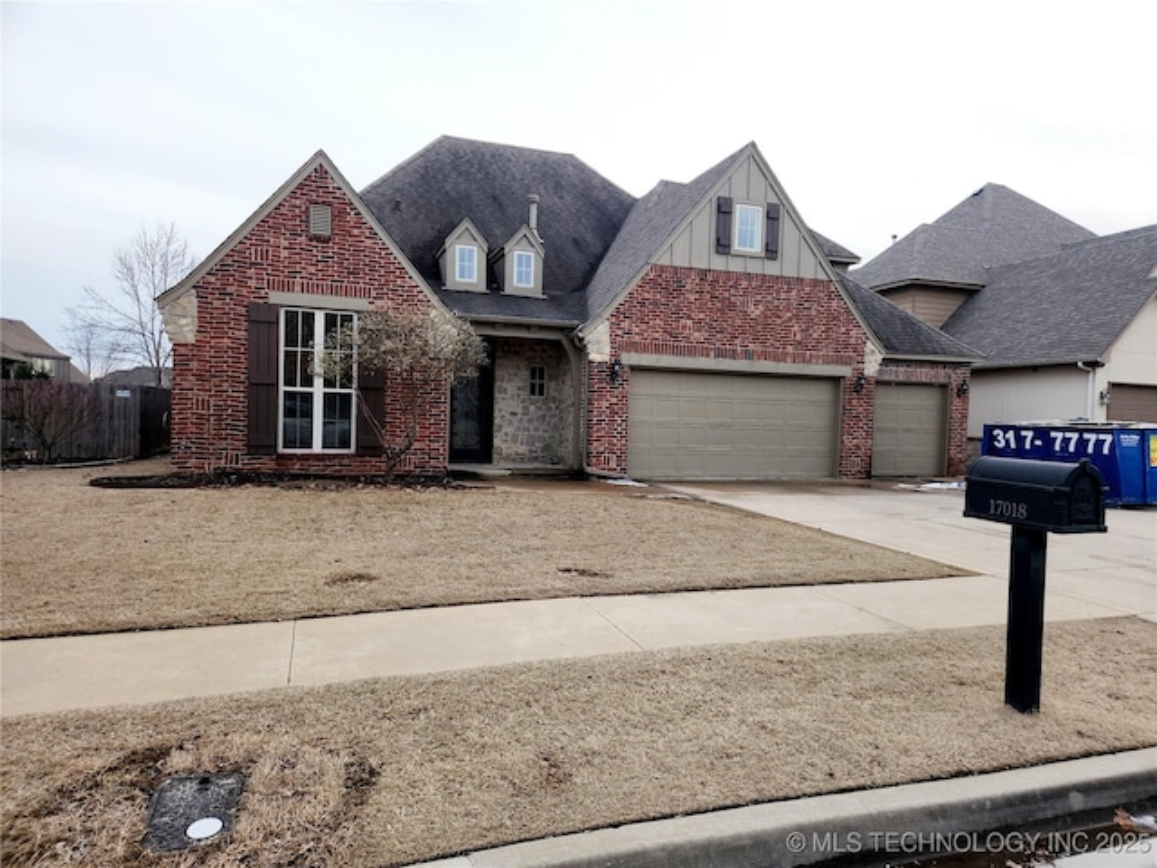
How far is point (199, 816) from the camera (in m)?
2.742
